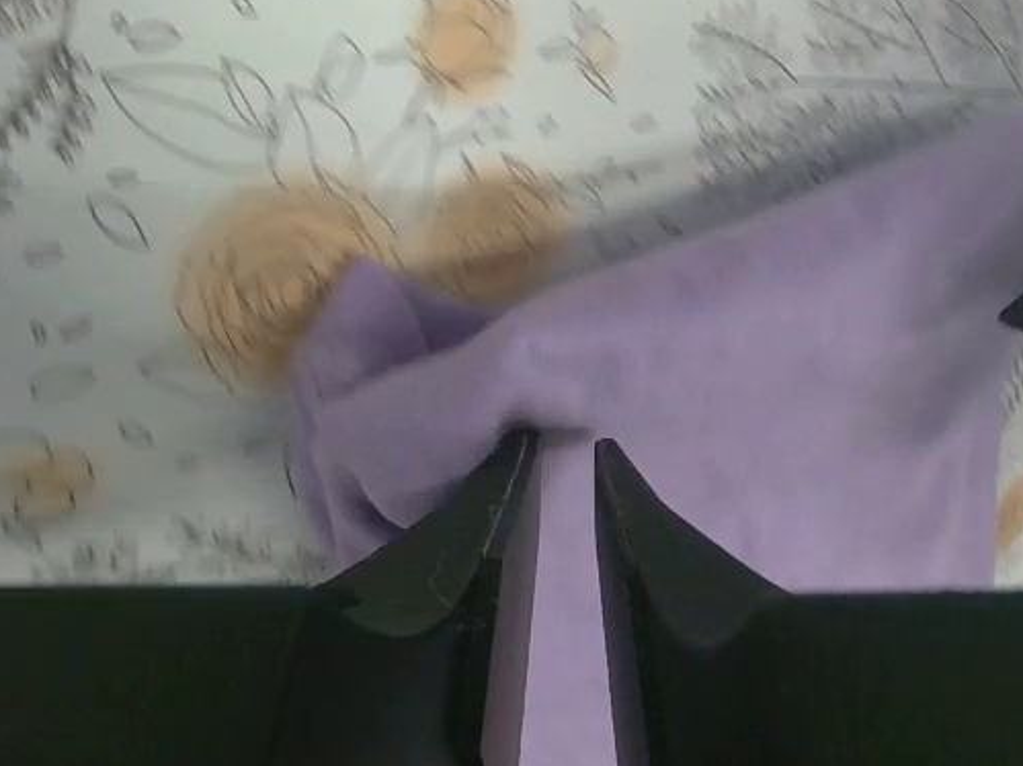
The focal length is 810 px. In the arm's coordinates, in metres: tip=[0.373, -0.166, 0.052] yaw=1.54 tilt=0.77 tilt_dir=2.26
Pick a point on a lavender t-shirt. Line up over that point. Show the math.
Lavender t-shirt: pixel (790, 390)
Where the gripper would land: (469, 388)
Offset right in the picture ≈ 0.080 m
Offset up in the picture ≈ -0.015 m
Picture right, in the arm's axes = (cos(yaw), sin(yaw)) = (cos(1.54), sin(1.54)) = (0.031, 1.000)
Picture up, in the arm's axes = (-sin(yaw), cos(yaw)) = (-1.000, 0.031)
Move = offset right × picture right + offset up × picture up = 0.080 × (0.031, 1.000) + (-0.015) × (-1.000, 0.031) = (0.017, 0.080) m
Goal = tip + move = (0.373, -0.166) + (0.017, 0.080) = (0.390, -0.086) m
Length of the move = √(0.017² + 0.080²) = 0.082 m
Already lined up (within 0.02 m)? 0.082 ≥ 0.02, so no
